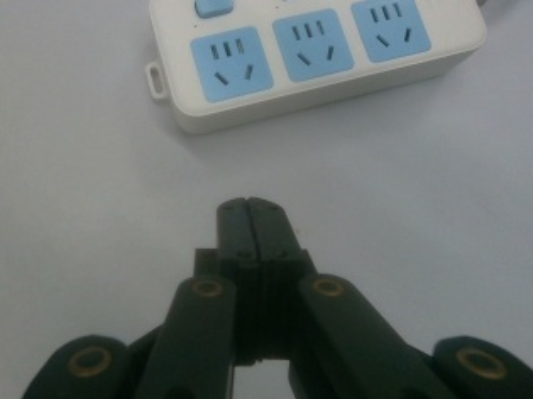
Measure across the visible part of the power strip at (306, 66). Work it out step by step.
Actual size ≈ 16.8 cm
Opposite edges: (148, 66), (452, 66)
Size in pixels = 452 − 148 = 304 px
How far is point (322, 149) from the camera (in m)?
0.205
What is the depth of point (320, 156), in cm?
20.5
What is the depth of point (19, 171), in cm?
19.6
